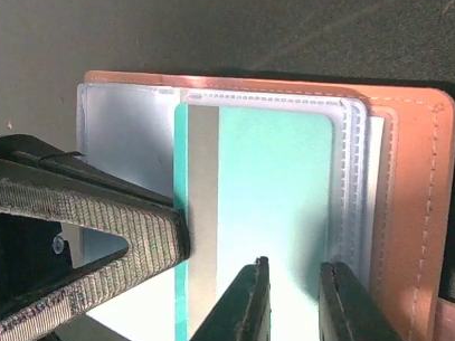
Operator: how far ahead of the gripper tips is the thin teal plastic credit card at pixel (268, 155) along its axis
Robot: 22 mm.
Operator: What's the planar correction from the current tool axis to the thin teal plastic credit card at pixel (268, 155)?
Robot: 7 mm to the left and 20 mm up.
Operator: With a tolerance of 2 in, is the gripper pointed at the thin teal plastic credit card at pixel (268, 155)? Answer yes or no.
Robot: Yes.
